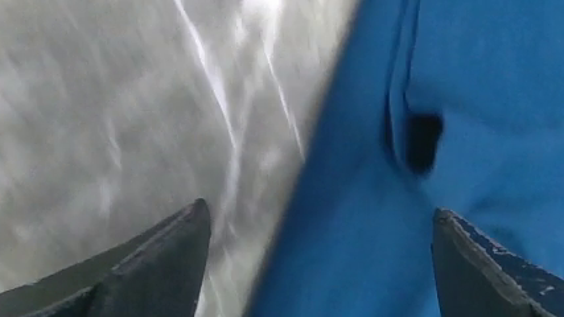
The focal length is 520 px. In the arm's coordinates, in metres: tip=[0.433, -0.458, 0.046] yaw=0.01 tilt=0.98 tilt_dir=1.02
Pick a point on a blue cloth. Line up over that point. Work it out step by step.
Blue cloth: at (534, 7)
Spot straight below the gripper: (278, 205)
Gap right in the picture ~ 0.128 m
Gap up in the picture ~ 0.077 m
Picture right, in the arm's axes = (cos(yaw), sin(yaw)) = (cos(0.01), sin(0.01)) = (1.000, 0.010)
Picture up, in the arm's axes = (-sin(yaw), cos(yaw)) = (-0.010, 1.000)
Move = gap right * picture right + gap up * picture up = 0.128 * (1.000, 0.010) + 0.077 * (-0.010, 1.000) = (0.127, 0.078) m
Goal = tip + move = (0.433, -0.458) + (0.127, 0.078) = (0.560, -0.380) m
Length of the move = sqrt(0.127**2 + 0.078**2) = 0.149 m
Lined up before the move (within 0.02 m)? 0.149 >= 0.02, so no
